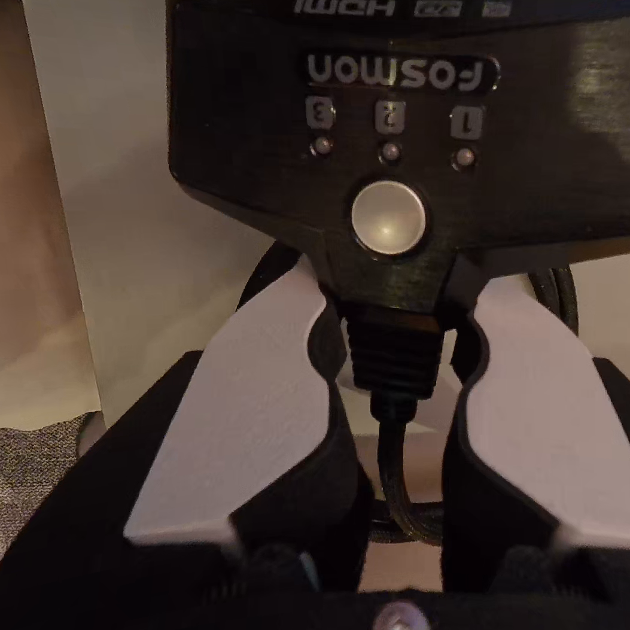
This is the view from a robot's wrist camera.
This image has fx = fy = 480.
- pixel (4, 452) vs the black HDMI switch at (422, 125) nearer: black HDMI switch at (422, 125)
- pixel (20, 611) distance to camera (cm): 6
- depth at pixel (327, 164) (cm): 9
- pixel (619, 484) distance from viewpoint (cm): 6
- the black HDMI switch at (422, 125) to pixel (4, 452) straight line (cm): 124
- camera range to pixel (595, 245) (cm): 8
